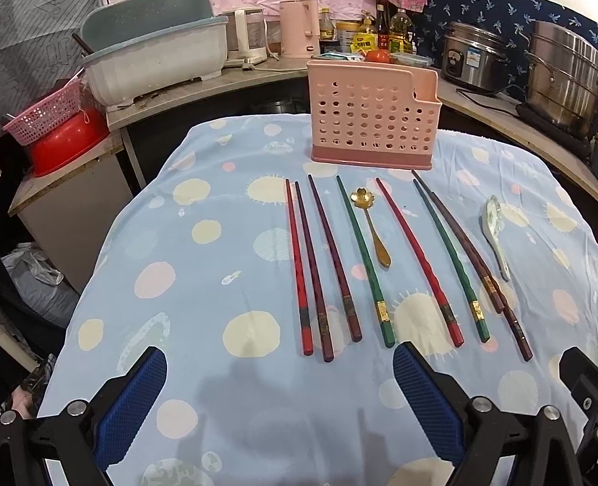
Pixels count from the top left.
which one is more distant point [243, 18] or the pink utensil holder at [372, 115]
Probably point [243, 18].
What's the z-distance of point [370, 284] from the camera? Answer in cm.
About 24.9 centimeters.
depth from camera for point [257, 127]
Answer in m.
Depth: 0.480 meters.
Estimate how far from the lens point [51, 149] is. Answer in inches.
Point [51, 149] sits about 20.7 inches away.
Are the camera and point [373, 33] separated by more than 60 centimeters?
Yes.
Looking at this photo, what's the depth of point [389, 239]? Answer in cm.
About 28.9 centimeters.
